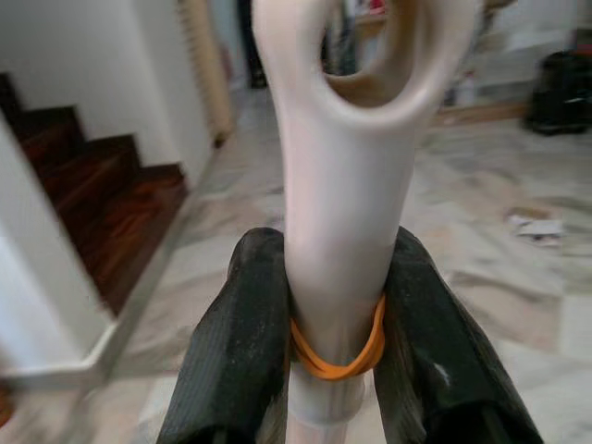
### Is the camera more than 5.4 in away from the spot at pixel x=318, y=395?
No.

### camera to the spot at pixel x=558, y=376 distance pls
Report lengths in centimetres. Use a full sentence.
The spot at pixel x=558, y=376 is at a depth of 87.7 cm.

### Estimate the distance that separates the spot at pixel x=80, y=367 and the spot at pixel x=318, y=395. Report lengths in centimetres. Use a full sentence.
The segment joining the spot at pixel x=80, y=367 and the spot at pixel x=318, y=395 has a length of 111.3 cm.

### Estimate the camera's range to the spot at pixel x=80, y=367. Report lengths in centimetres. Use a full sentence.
Seen from the camera, the spot at pixel x=80, y=367 lies at a depth of 97.8 cm.

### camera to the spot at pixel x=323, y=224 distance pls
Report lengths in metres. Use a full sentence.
Along the camera's viewing axis, the spot at pixel x=323, y=224 is 0.062 m out.

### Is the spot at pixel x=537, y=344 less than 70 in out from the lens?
Yes.

